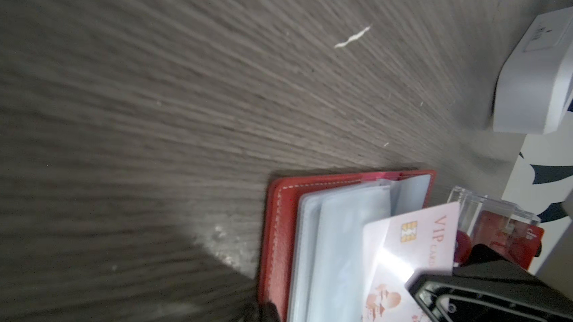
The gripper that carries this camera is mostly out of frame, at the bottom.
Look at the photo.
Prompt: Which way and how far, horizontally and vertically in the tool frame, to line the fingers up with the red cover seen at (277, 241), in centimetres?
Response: right: 0.9, then up: 3.5

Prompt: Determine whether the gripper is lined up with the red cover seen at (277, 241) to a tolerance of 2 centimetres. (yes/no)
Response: no

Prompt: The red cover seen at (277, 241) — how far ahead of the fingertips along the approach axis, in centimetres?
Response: 0.6

